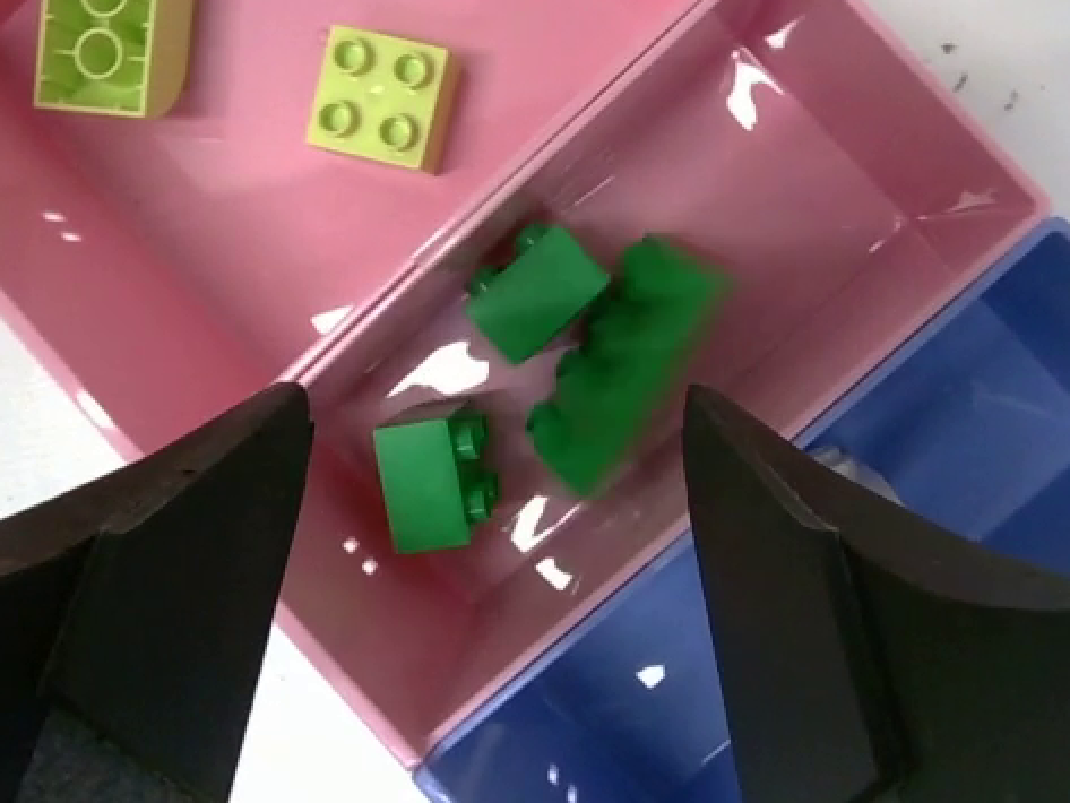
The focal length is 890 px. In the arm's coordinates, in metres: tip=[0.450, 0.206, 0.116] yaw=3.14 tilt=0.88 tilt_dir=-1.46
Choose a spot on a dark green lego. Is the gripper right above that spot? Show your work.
Dark green lego: pixel (523, 301)
Going straight down, the gripper lands at: (552, 366)
Gap right in the picture ≈ -0.003 m
Gap up in the picture ≈ 0.017 m
Picture right, in the arm's axes = (cos(yaw), sin(yaw)) = (cos(3.14), sin(3.14)) = (-1.000, 0.002)
Picture up, in the arm's axes = (-sin(yaw), cos(yaw)) = (-0.002, -1.000)
Move = gap right * picture right + gap up * picture up = -0.003 * (-1.000, 0.002) + 0.017 * (-0.002, -1.000) = (0.003, -0.017) m
Target = tip + move = (0.450, 0.206) + (0.003, -0.017) = (0.453, 0.189) m
Distance to move = sqrt(0.003^2 + (-0.017)^2) = 0.017 m
Lined up (within 0.02 m)? 0.017 < 0.02, so yes
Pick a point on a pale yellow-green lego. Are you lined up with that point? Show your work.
Pale yellow-green lego: pixel (116, 7)
Going straight down, the gripper lands at: (552, 366)
Gap right in the picture ≈ -0.110 m
Gap up in the picture ≈ 0.093 m
Picture right, in the arm's axes = (cos(yaw), sin(yaw)) = (cos(3.14), sin(3.14)) = (-1.000, 0.002)
Picture up, in the arm's axes = (-sin(yaw), cos(yaw)) = (-0.002, -1.000)
Move = gap right * picture right + gap up * picture up = -0.110 * (-1.000, 0.002) + 0.093 * (-0.002, -1.000) = (0.110, -0.093) m
Target = tip + move = (0.450, 0.206) + (0.110, -0.093) = (0.560, 0.113) m
Distance to move = sqrt(0.110^2 + (-0.093)^2) = 0.144 m
Lined up (within 0.02 m)? 0.144 >= 0.02, so no
